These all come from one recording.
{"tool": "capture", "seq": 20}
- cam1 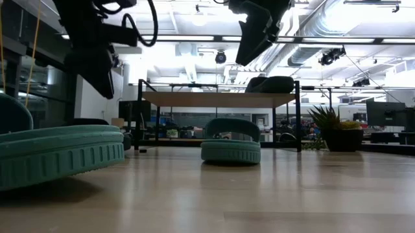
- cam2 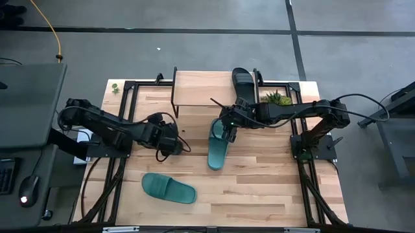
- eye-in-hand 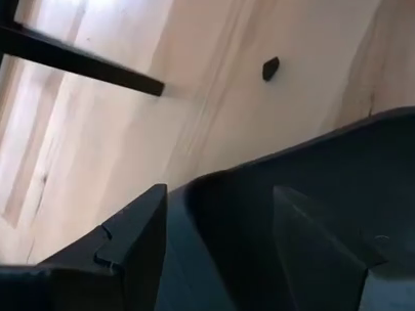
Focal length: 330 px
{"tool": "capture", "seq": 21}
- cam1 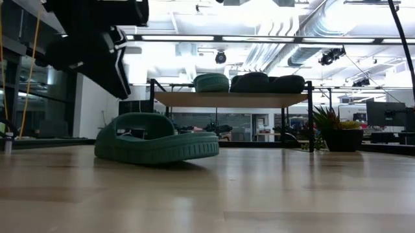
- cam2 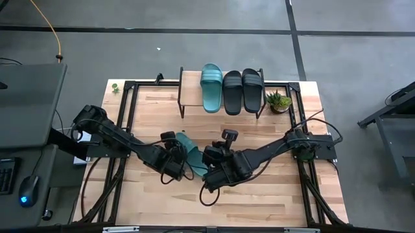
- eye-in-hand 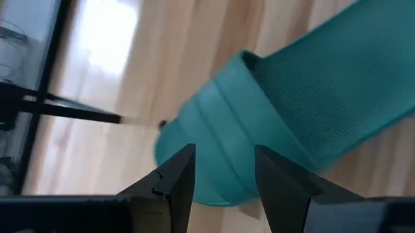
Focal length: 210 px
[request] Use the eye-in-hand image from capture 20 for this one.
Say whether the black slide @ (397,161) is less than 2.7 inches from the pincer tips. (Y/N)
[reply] N
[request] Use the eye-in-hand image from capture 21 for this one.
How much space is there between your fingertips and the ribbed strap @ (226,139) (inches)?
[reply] Looks like 1.2 inches.
